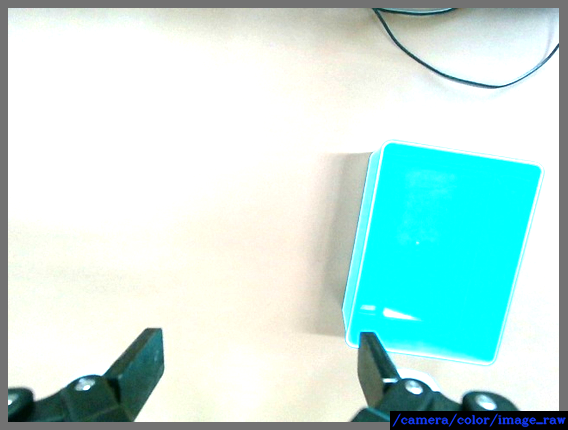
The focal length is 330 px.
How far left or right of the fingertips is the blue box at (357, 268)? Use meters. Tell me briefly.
Should be 0.127 m to the right.
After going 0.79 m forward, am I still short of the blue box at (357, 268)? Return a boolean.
false
